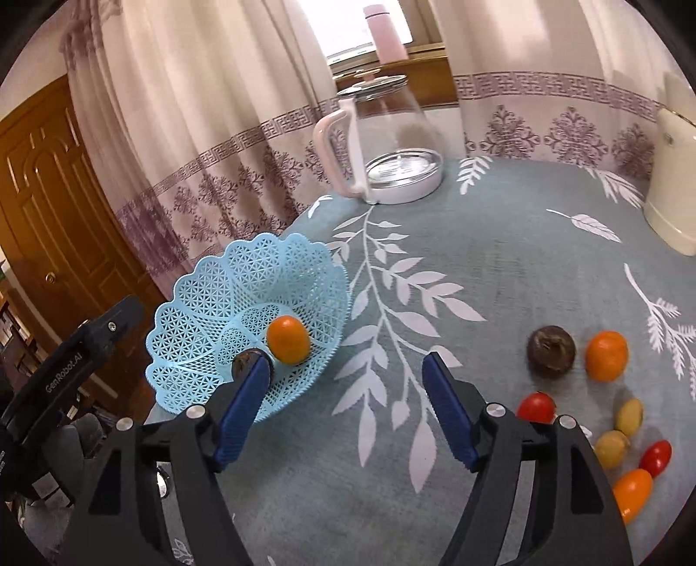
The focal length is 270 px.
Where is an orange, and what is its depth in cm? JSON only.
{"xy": [289, 340], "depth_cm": 21.4}
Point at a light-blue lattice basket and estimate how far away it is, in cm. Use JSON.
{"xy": [209, 300], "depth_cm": 29.1}
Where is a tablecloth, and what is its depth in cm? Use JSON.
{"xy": [501, 262], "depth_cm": 24.1}
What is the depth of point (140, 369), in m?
1.371
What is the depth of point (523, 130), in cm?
37.7
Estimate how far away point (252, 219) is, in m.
0.804
